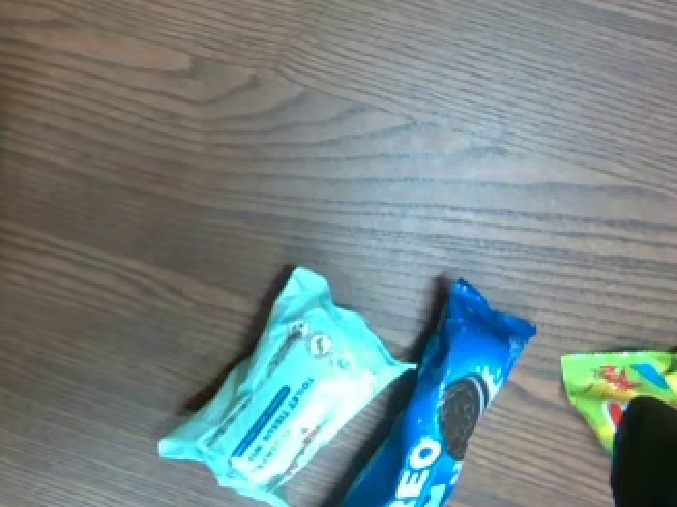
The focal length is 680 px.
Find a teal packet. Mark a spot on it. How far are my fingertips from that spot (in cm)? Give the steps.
Where the fingertips would meet: at (245, 434), depth ≈ 9.5 cm
Teal packet: at (319, 367), depth ≈ 35.7 cm
Ahead = object depth - fingertip depth = 35.7 - 9.5 = 26.2 cm
Right of the fingertips ≈ 3.7 cm
Down from the fingertips ≈ 5.7 cm
Total distance = √(ahead² + right² + down²) = √(26.2² + 3.7² + 5.7²) = 27.1 cm
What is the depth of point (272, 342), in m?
0.361
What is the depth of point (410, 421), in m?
0.350
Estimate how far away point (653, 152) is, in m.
0.382
